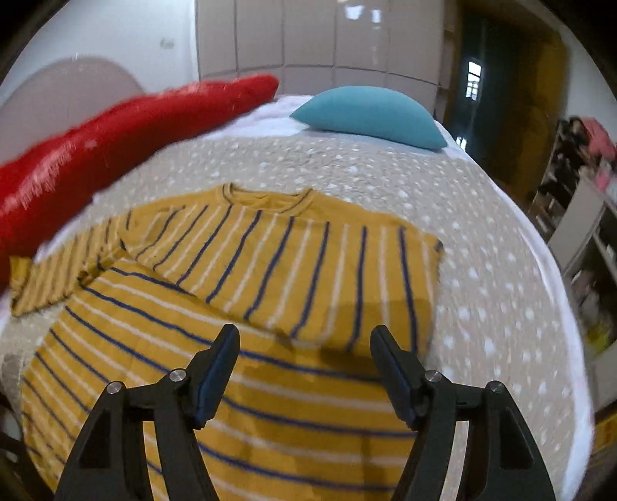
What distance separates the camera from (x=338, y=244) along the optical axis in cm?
23.8

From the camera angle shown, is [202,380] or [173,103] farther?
[173,103]

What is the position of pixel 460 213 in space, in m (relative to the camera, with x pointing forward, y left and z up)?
(0.313, -0.248, 0.082)

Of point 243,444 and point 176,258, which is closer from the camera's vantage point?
point 243,444

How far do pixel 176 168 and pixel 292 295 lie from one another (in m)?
0.405

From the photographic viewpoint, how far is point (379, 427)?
0.426 feet

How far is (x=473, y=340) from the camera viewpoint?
174mm

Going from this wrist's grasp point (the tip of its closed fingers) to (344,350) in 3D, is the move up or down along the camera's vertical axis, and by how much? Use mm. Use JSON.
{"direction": "down", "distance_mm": 28}

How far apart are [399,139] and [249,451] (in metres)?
0.667

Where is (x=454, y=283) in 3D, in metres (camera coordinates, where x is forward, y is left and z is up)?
(0.222, -0.165, -0.020)

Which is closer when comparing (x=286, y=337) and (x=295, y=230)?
(x=286, y=337)

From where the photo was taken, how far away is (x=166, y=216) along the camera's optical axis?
0.937ft

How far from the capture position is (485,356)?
0.529 ft

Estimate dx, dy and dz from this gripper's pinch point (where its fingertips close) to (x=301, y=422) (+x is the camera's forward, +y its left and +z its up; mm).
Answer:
(7, 3, -70)

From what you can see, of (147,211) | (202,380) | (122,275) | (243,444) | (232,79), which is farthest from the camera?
(232,79)

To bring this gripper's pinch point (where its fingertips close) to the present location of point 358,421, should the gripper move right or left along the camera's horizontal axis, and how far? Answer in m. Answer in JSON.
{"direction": "right", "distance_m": 0.036}

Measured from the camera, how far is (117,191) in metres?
0.371

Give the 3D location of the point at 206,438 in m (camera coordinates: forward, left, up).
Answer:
(0.124, 0.070, -0.123)

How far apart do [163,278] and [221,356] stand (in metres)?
0.177

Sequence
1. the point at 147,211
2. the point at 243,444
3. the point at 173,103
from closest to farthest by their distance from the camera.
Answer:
1. the point at 243,444
2. the point at 147,211
3. the point at 173,103

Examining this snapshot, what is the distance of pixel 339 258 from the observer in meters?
0.227

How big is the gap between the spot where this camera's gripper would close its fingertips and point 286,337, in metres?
0.055

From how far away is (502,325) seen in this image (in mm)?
180

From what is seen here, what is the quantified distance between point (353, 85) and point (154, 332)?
2.076 m

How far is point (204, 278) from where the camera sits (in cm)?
21.9

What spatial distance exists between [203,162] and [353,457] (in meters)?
0.514

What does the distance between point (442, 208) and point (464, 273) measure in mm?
137
